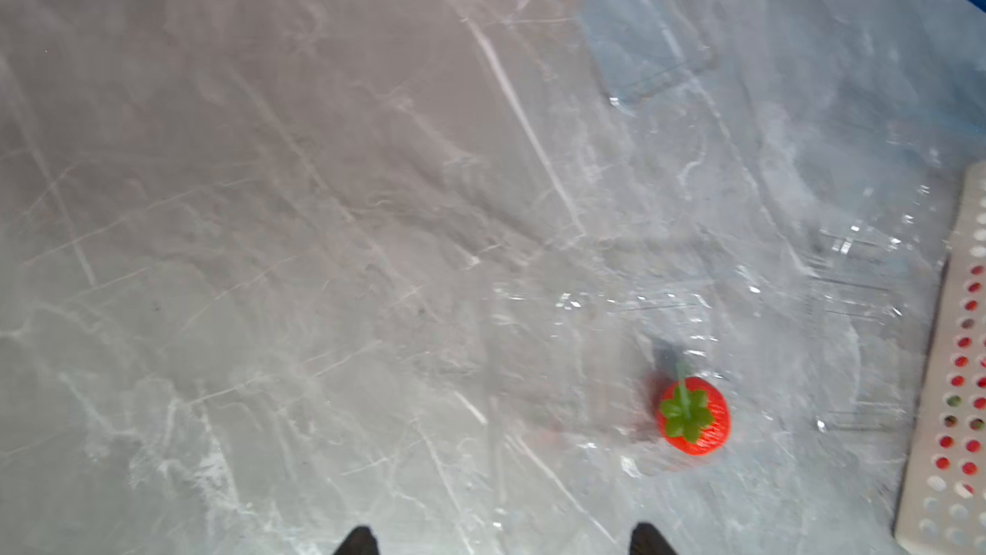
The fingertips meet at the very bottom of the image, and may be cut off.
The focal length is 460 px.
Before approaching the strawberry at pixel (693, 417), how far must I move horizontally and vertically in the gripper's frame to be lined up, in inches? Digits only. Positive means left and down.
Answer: -3.9, 3.3
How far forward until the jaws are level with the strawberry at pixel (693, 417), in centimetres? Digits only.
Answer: 13.3
